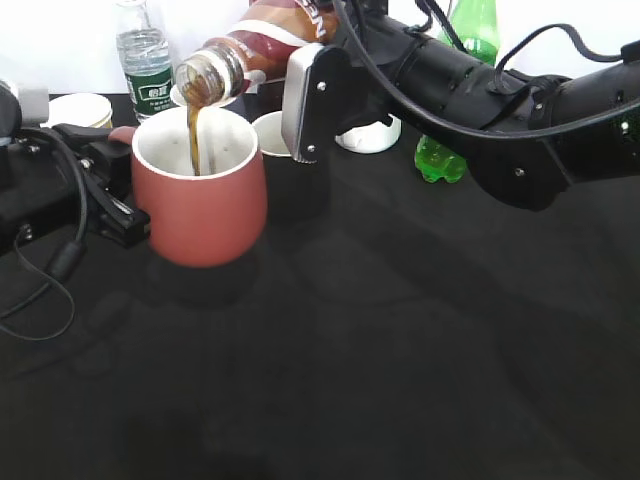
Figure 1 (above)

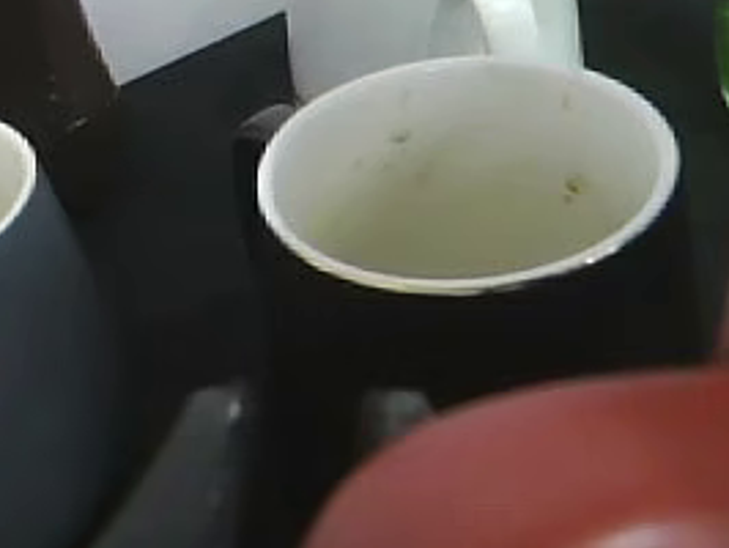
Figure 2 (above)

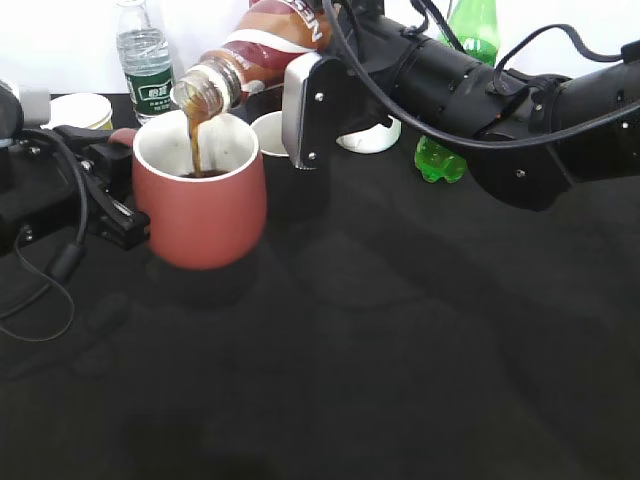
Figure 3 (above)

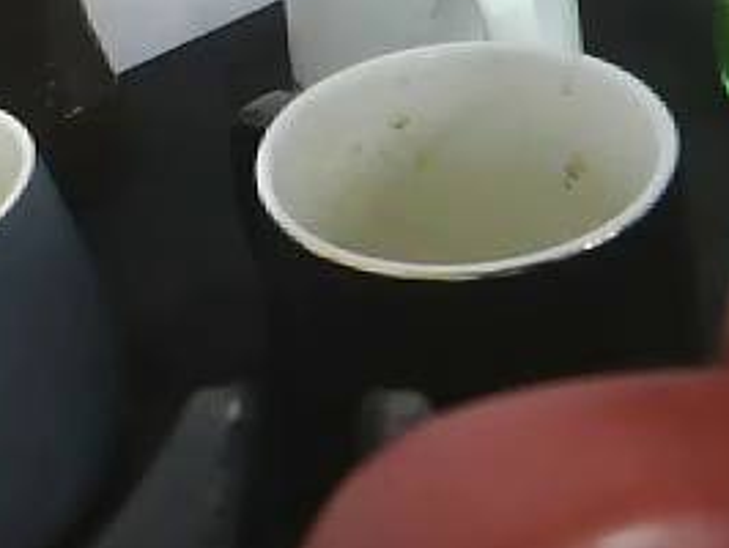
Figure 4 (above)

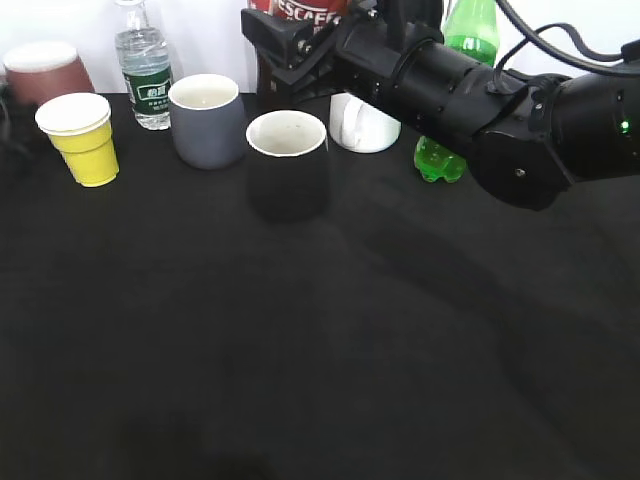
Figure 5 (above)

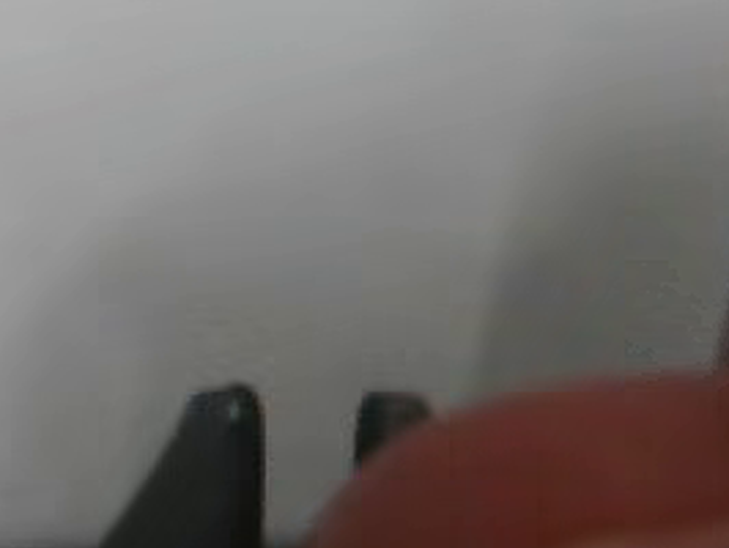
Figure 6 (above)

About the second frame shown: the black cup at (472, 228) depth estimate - 30 cm
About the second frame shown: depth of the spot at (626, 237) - 24 cm
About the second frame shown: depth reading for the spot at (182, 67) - 47 cm
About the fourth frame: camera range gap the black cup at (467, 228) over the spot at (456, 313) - 7 cm
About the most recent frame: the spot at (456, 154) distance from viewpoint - 19 cm
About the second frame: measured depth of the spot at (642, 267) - 24 cm
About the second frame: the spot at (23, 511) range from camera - 28 cm
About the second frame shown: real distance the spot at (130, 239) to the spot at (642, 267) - 19 cm
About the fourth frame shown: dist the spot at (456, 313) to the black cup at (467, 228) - 7 cm
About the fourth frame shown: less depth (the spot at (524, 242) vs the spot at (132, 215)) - the spot at (524, 242)
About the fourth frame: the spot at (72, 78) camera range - 38 cm
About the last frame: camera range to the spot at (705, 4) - 18 cm
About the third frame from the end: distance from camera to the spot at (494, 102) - 29 cm
